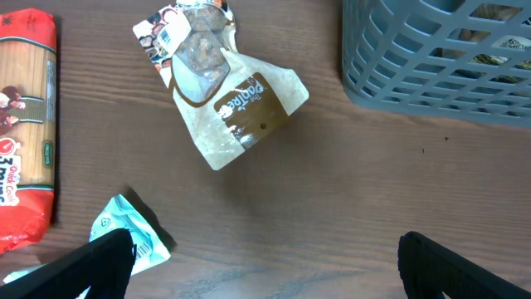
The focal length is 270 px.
- If you stood in front of the camera facing into its lens, which hand would be on the side of the red spaghetti packet at pixel column 28, row 36: right or left? Format: JSON
- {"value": "right"}
- If the two vertical halves of the frame changed places, would the red spaghetti packet at pixel column 28, row 36 be found to the left of the centre line? Format: JSON
- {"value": "no"}
